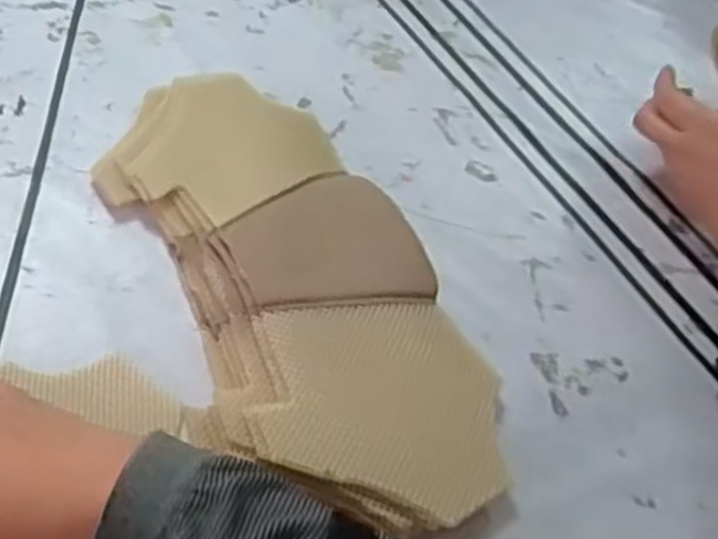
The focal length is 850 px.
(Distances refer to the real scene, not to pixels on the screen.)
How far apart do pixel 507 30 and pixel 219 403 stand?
0.486 metres

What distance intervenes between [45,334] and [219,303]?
0.104 m

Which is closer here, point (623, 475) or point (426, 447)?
point (426, 447)

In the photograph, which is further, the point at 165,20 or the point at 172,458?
the point at 165,20

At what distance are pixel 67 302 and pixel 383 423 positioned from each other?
19.7cm

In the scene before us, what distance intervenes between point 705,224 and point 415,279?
24.3cm

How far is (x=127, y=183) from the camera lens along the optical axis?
0.546 m

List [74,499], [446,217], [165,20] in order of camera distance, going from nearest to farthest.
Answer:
[74,499] → [446,217] → [165,20]

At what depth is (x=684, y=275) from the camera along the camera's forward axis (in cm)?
64.5

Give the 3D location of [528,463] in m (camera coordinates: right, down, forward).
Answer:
(0.090, 0.106, 0.515)

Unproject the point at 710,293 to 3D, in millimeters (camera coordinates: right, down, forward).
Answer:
(232, 13, 638)

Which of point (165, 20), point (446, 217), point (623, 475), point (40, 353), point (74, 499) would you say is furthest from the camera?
point (165, 20)

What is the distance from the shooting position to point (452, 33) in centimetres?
76.7

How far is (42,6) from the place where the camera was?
66.1 centimetres

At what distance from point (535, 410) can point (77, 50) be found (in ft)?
1.380

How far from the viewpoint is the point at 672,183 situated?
68.7cm

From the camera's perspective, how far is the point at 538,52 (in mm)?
785

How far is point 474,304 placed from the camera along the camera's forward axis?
0.578 meters

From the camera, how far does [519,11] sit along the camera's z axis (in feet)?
2.690

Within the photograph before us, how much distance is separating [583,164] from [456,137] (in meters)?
0.099

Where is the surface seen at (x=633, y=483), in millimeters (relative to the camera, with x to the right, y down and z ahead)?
(148, 117, 530)

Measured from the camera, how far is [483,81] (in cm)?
73.1

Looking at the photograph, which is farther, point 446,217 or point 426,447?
point 446,217
